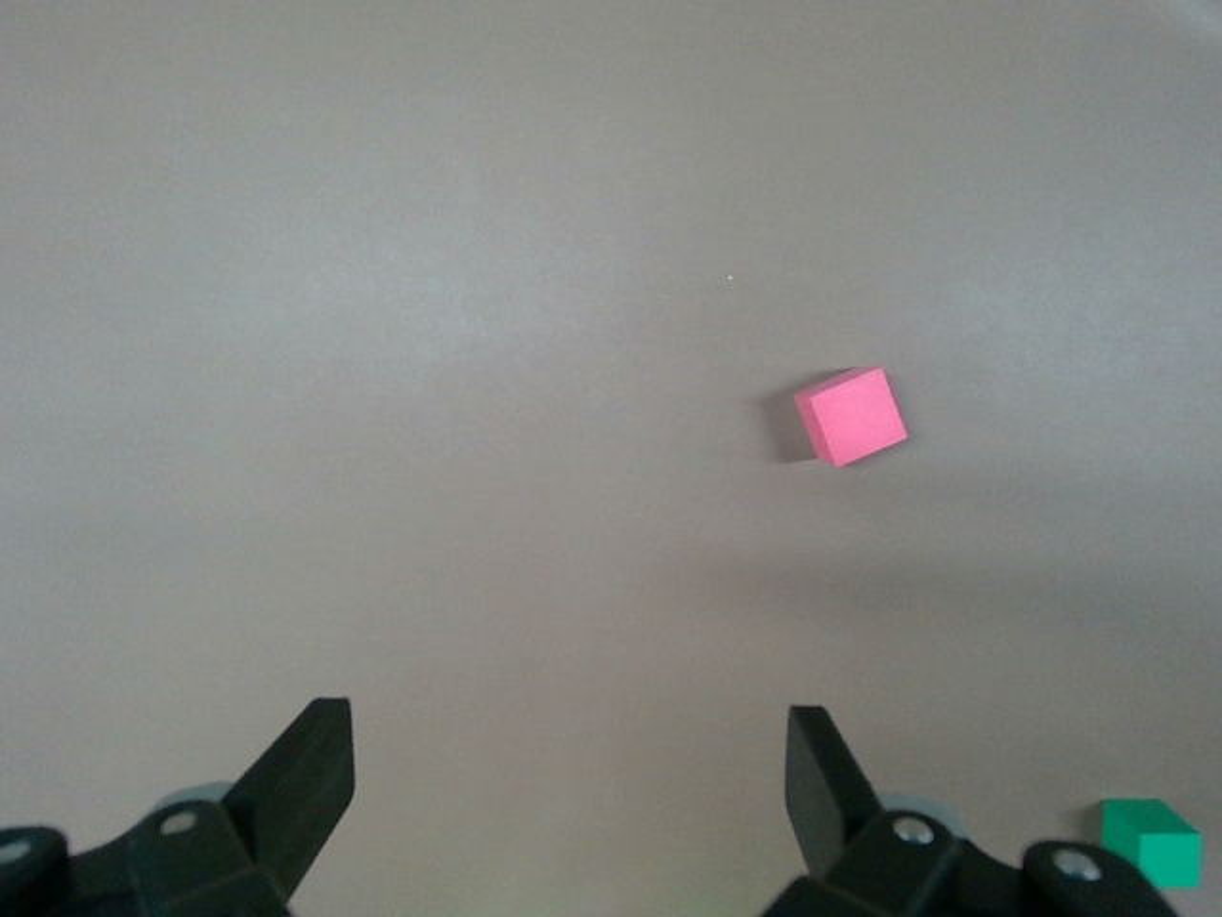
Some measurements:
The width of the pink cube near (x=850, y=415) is 6.9 centimeters.
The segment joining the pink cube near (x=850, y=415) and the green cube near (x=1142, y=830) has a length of 44.4 centimeters.
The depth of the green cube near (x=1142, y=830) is 62.6 centimeters.
